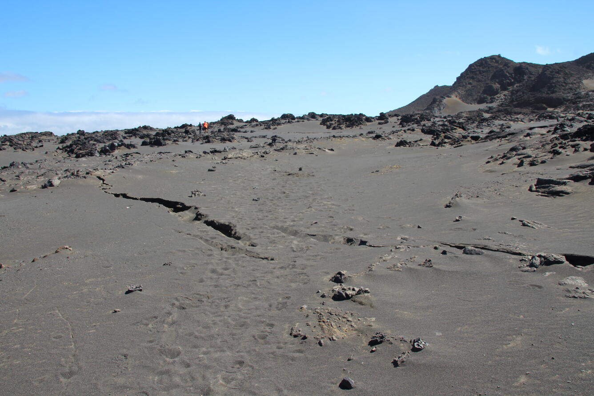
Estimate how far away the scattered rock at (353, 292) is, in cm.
405.5
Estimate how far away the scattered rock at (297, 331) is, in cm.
351.0
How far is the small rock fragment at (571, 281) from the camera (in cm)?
356.1
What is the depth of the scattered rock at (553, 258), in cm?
399.0
